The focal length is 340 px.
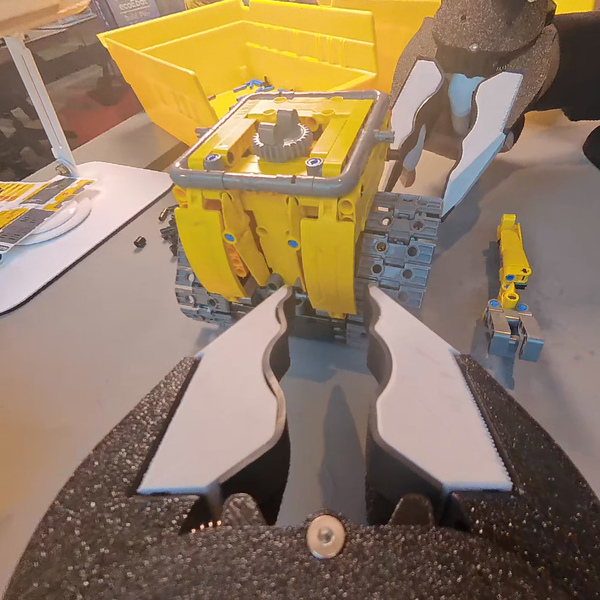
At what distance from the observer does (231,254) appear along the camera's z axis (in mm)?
177

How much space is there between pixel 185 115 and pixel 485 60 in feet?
0.984

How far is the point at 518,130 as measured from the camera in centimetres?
24.8

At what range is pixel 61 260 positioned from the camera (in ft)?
1.093

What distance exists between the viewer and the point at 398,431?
0.229 ft

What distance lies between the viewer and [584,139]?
33.5 centimetres

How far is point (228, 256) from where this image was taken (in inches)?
6.84

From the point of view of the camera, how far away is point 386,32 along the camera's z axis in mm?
437

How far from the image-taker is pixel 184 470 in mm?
66

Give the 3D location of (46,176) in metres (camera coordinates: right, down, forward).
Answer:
(-0.311, -0.149, 0.474)

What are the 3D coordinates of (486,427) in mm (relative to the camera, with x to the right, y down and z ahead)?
(42, 29, 68)

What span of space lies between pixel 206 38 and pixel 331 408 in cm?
58.3

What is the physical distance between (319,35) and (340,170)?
40.5 centimetres

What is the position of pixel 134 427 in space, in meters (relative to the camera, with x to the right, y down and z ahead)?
(-0.035, 0.029, 0.076)

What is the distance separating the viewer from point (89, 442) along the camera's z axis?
8.08 inches
